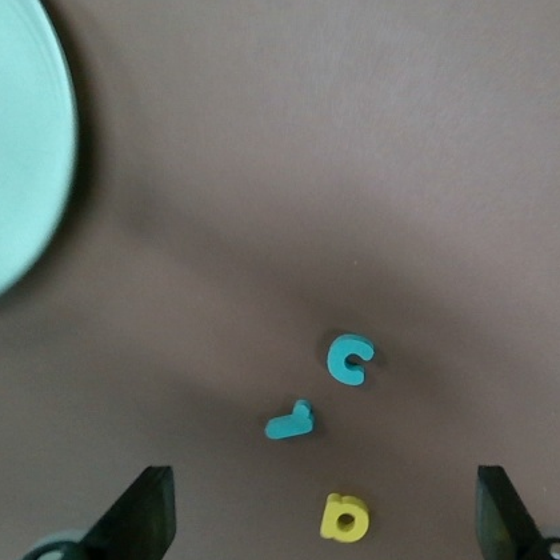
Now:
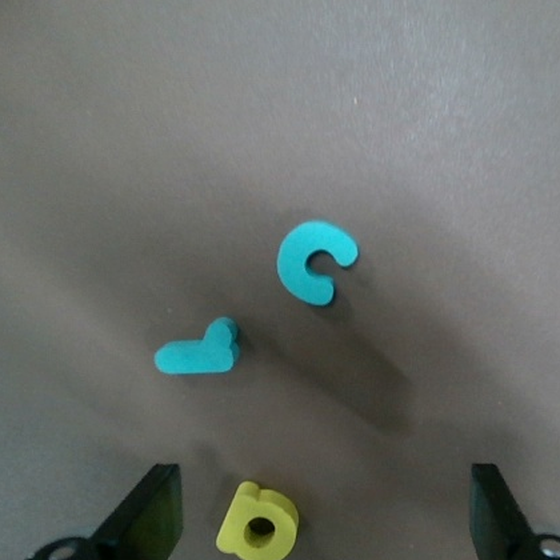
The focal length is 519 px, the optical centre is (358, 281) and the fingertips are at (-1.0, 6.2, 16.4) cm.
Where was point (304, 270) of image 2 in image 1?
[344, 366]
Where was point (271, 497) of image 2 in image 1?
[349, 500]
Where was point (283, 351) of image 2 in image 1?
[340, 414]
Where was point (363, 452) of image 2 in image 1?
[401, 465]
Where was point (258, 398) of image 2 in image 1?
[331, 444]
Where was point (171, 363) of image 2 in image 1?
[275, 432]
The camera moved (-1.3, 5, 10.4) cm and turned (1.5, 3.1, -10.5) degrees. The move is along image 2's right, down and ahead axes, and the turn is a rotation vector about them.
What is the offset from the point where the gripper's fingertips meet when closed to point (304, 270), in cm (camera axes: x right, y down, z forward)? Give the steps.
Same point in image 1: (344, 366)
Lens distortion: small
With the camera's turn undone = (344, 366) rotated by (-1.5, -3.1, 10.5) degrees = (299, 374)
Shift in y = 374 - 270 = 104 px
Pixels from centre = 374 - 281 = 93 px
Depth = (focal length × move down - pixels from centre × move ahead) / shift = (519 × 5 - 93 × 10.4) / 104 = (2595 - 967.2) / 104 = 1627.8 / 104 = 15.7 cm
Right of the camera = (x - centre x) × depth / focal length = (304 - 358) × 15.7 / 519 = -1.6 cm
Down from the camera = (y - centre y) × depth / focal length = (270 - 281) × 15.7 / 519 = -0.3 cm
Offset = (right, down, depth) - fingertips = (-1.6, -0.3, 15.7) - (-1.0, 6.2, 16.4) = (-0.6, -6.5, -0.7) cm
Is that point where the fingertips would close? no
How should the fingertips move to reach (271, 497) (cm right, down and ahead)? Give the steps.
Same point in image 1: (349, 500)
Lens distortion: small, but the shift is too small to rely on once the turn is undone
Estimated depth ≈ 17.5 cm
Right of the camera = (x - centre x) × depth / focal length = (271 - 358) × 17.5 / 519 = -2.9 cm
Down from the camera = (y - centre y) × depth / focal length = (497 - 281) × 17.5 / 519 = 7.3 cm
Offset = (right, down, depth) - fingertips = (-2.9, 7.3, 17.5) - (-1.0, 6.2, 16.4) = (-1.9, 1.1, 1.1) cm
Is that point where the fingertips would close? maybe
